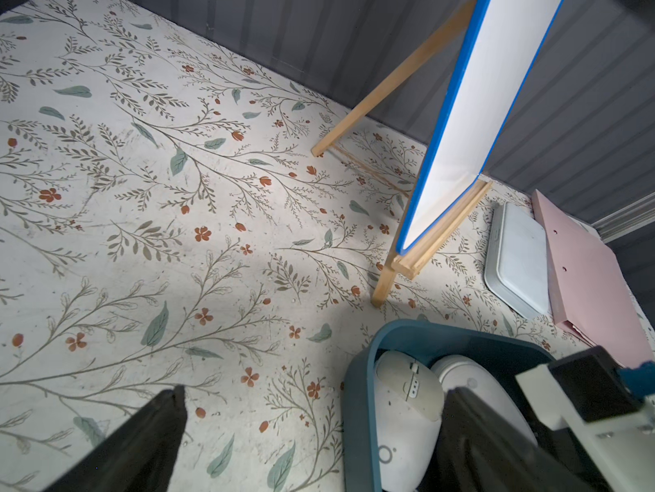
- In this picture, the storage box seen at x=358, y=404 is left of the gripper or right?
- Right.
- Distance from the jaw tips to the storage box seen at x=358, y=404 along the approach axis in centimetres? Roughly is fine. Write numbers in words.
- Seven centimetres.
